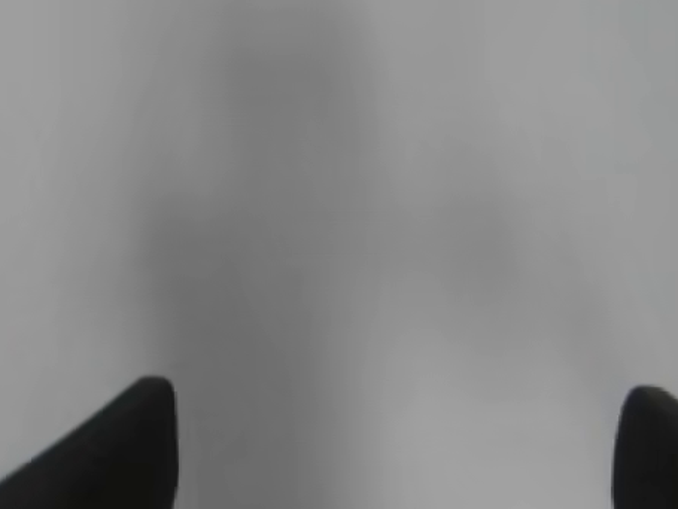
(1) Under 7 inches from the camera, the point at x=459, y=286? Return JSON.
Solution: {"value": false}
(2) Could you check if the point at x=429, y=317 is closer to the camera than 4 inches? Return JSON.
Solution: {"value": false}
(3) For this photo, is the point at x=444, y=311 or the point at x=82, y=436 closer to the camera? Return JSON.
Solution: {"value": "point at x=82, y=436"}
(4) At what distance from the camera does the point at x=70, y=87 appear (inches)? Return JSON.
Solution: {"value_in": 9.9}
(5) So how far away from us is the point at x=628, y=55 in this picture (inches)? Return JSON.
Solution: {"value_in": 9.3}
